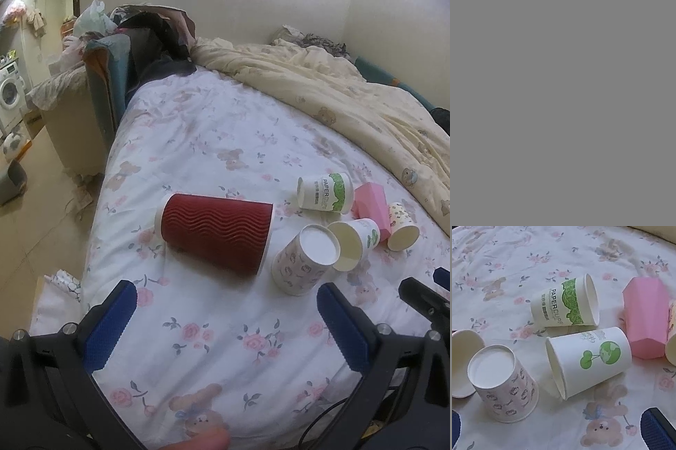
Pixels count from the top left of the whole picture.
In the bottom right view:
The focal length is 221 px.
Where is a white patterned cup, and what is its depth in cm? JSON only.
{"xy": [505, 387], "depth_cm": 20.7}
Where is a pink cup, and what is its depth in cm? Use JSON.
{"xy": [645, 321], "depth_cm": 24.0}
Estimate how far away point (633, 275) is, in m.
0.361
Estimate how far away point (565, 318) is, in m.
0.284
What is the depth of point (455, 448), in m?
0.229
